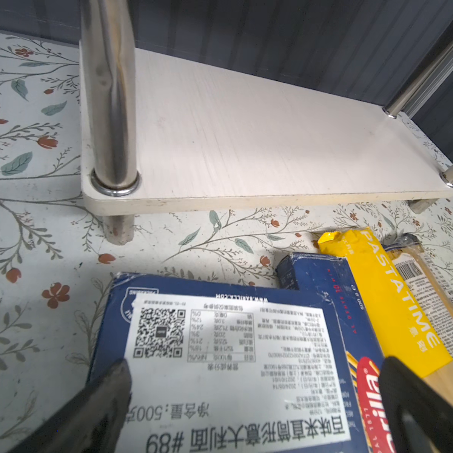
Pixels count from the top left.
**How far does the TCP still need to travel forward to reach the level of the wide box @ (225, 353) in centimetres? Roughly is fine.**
roughly 3 centimetres

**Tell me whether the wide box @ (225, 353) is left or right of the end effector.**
left

